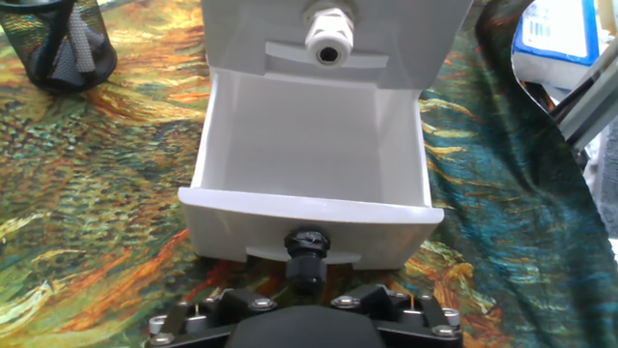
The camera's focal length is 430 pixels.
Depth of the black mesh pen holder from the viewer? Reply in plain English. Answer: I'd estimate 38.9 cm.
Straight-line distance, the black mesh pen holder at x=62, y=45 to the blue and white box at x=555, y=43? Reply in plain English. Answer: ~48.6 cm
